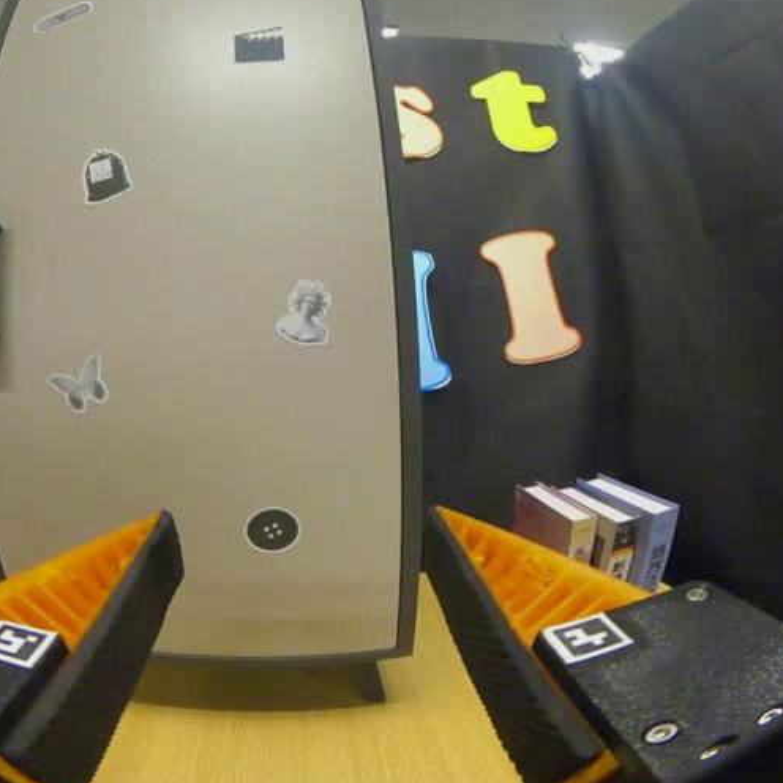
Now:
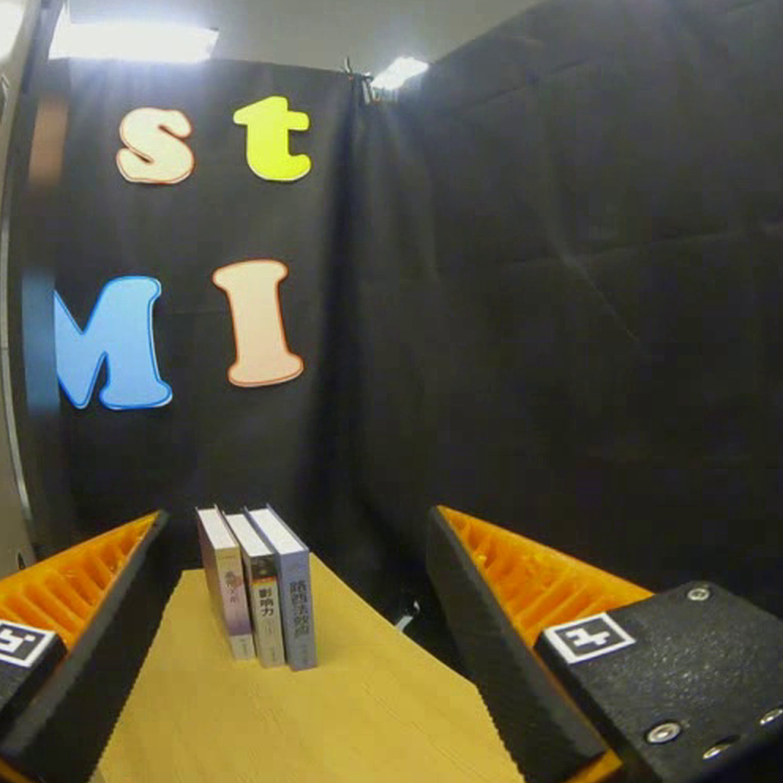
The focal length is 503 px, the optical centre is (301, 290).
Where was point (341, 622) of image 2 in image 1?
hidden
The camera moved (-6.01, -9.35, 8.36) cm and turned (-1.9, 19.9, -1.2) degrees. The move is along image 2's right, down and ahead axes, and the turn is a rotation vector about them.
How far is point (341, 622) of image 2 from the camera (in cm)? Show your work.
In image 1: hidden, so can't triangulate
Depth by eye ≈ 62.0 cm
